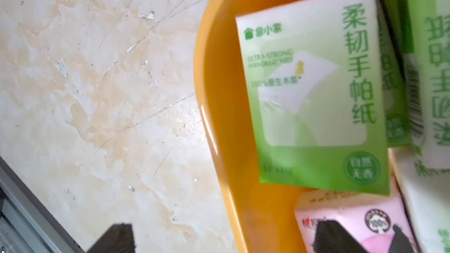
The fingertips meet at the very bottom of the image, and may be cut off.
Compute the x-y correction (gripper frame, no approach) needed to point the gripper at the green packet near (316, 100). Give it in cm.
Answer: right 3.7, up 3.8
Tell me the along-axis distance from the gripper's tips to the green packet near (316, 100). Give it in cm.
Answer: 3.1
